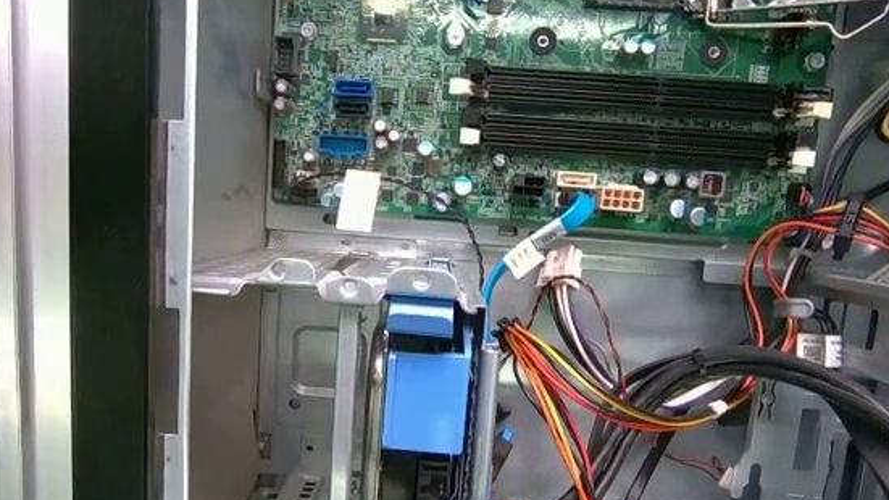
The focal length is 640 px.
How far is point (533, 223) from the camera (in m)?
0.306
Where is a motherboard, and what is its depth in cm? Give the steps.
Position in the image: (510, 58)
Opposite edges: (277, 42), (823, 78)
Size in pixels = √((823 − 277)² + (78 − 42)²) = 547 px
Physical size ≈ 24.5 cm
Distance from the camera = focal length × physical size / size in pixels = 640 × 24.5 / 547 = 28.7 cm
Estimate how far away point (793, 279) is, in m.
0.278
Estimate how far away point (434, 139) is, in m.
0.295
